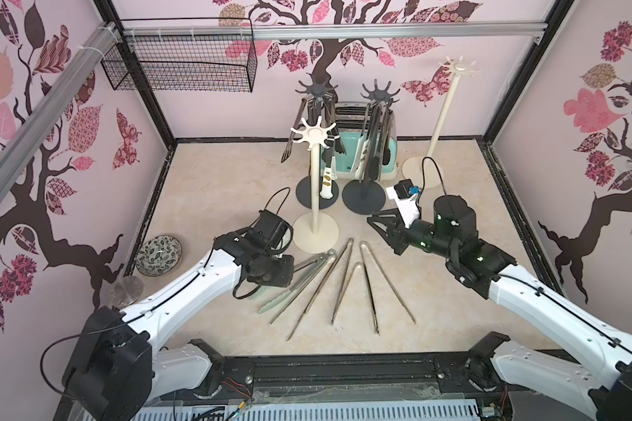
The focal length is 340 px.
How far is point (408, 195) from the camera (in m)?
0.652
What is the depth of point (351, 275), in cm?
91.0
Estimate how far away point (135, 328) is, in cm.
42.5
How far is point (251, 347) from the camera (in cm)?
80.3
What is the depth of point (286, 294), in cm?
86.1
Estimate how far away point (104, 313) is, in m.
0.430
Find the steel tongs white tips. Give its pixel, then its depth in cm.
(359, 163), 86.1 cm
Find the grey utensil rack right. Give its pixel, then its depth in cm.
(367, 196), 107.1 cm
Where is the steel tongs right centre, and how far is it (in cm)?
(363, 245), 96.6 cm
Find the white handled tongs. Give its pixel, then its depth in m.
(331, 173), 0.737 m
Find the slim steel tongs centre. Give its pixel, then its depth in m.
(343, 274), 0.895 m
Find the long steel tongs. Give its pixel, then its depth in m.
(331, 257), 0.938 m
